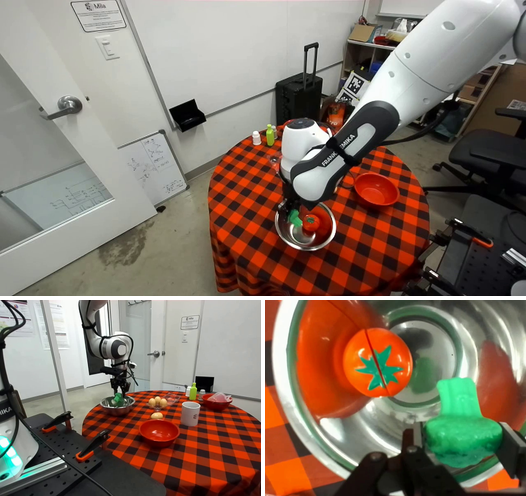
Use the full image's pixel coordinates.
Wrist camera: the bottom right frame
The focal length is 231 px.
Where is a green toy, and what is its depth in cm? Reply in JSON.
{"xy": [461, 435], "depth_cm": 14.2}
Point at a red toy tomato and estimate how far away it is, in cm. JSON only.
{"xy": [377, 365], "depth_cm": 18.1}
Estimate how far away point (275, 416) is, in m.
0.238
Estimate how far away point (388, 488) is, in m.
0.116
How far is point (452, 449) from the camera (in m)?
0.141
